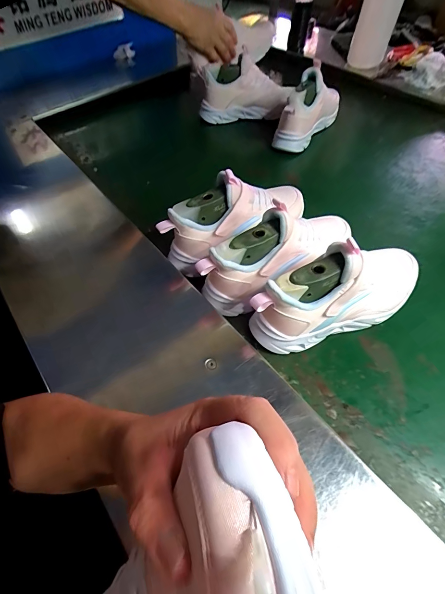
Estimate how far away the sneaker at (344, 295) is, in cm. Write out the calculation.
Edges: (248, 326), (417, 261)
Actual size parallel to the image plane ≈ 23.3 cm
Size in pixels = √((417 − 248)² + (326 − 261)²) = 181 px
Focal length ≈ 310 px
Depth = focal length × actual size / size in pixels = 310 × 23.3 / 181 = 39.9 cm
